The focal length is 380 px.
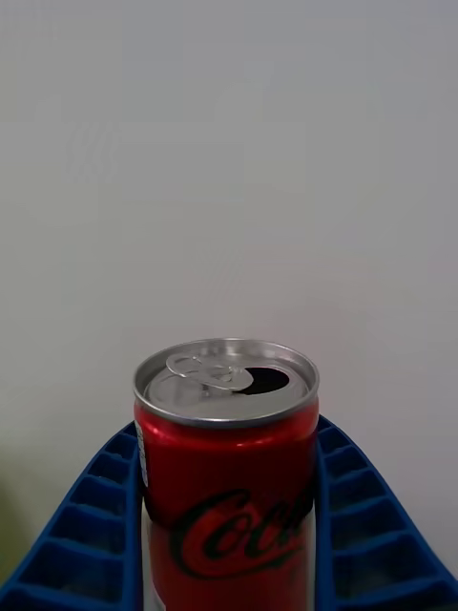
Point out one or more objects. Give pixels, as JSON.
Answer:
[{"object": "red can", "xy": [226, 458]}]

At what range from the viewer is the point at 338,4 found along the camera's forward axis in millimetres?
163

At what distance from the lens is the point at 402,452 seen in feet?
0.624

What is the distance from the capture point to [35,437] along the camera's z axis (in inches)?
9.72

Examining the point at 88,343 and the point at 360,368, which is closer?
the point at 360,368

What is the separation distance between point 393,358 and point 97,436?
0.588 feet

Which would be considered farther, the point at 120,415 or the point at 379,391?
the point at 120,415

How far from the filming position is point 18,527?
0.283m

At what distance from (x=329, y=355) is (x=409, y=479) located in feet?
0.257

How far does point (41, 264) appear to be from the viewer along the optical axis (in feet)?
0.700

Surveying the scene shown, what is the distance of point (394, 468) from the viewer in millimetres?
193

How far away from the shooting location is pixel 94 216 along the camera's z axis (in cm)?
20.1

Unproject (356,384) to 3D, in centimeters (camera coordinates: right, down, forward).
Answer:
(6.5, 4.0, 18.9)

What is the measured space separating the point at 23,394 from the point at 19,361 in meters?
0.024

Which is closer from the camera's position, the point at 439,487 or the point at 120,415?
the point at 439,487

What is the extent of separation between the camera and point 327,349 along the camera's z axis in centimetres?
19.0

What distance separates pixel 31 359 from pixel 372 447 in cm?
20.2

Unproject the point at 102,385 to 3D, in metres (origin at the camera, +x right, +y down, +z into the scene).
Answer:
(-0.074, 0.046, 0.219)
